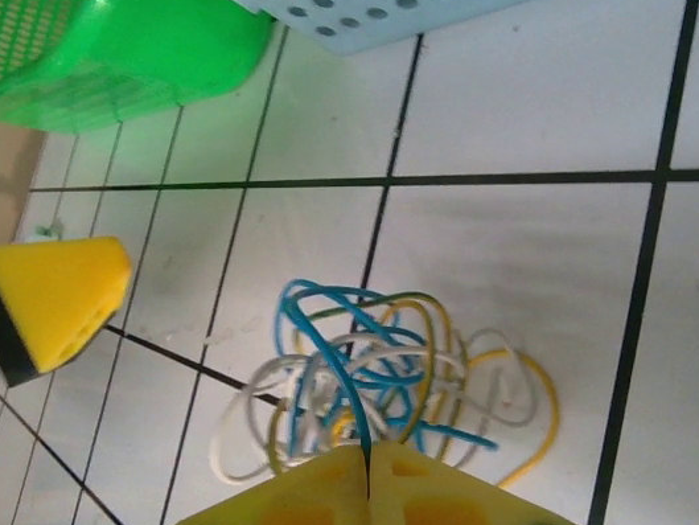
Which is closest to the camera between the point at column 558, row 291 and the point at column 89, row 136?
The closer one is the point at column 558, row 291.
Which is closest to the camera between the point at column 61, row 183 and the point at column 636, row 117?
The closer one is the point at column 636, row 117.
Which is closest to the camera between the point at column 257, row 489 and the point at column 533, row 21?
The closer one is the point at column 257, row 489.
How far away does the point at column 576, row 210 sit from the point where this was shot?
Close to 15.8 cm.
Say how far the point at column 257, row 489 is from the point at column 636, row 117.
Straight line: 14.6 cm.
